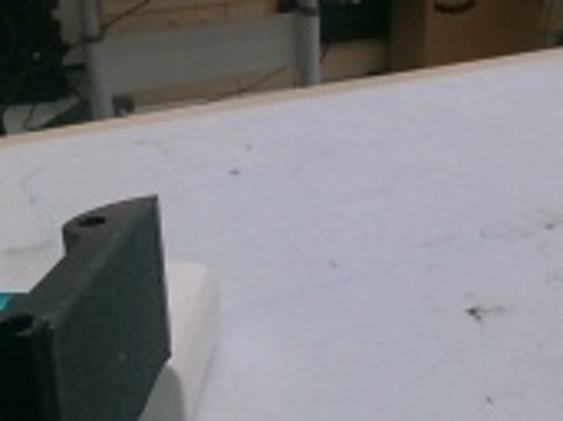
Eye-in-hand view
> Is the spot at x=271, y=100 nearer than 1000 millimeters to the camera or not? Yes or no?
Yes
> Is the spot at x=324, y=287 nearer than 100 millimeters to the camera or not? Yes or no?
No
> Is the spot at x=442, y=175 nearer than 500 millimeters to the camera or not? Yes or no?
Yes
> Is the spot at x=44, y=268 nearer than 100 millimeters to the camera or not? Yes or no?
No
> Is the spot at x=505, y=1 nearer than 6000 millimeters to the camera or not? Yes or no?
Yes
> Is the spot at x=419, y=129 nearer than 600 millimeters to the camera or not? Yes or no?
Yes
